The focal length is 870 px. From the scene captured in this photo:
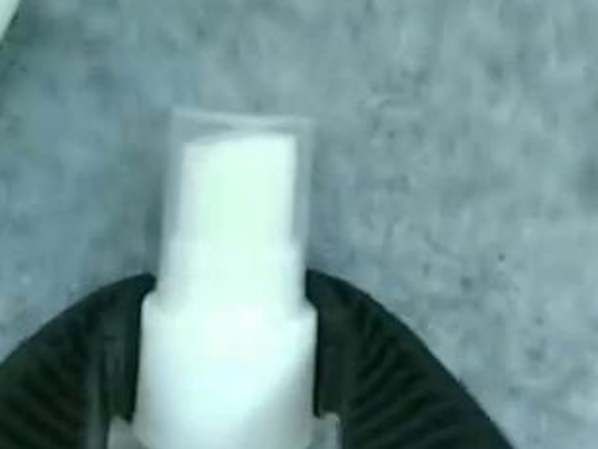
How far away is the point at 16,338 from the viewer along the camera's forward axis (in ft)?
0.399

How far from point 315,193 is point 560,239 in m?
0.033

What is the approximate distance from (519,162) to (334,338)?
1.35 inches

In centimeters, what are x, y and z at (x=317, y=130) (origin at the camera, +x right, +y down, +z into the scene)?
(0.2, -1.3, 11.5)

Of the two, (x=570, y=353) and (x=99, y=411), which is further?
(x=570, y=353)

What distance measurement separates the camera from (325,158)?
116 mm

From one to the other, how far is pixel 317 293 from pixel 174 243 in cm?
2.1

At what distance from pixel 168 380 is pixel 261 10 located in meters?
0.048

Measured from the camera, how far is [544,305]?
12.1cm

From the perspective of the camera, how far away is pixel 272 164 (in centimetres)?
10.2

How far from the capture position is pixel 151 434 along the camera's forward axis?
0.107 m

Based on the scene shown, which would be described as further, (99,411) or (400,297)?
(400,297)

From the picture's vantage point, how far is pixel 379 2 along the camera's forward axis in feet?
0.364

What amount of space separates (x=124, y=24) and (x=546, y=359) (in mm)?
73

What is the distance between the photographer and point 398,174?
11.7cm

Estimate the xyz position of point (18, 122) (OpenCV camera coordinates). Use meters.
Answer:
(-0.038, -0.014, 0.114)

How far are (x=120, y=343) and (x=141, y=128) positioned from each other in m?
0.028

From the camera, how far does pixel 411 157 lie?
11.6 centimetres

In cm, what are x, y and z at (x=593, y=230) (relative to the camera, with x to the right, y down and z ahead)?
(3.9, 0.1, 11.9)

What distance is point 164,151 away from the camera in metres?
0.116
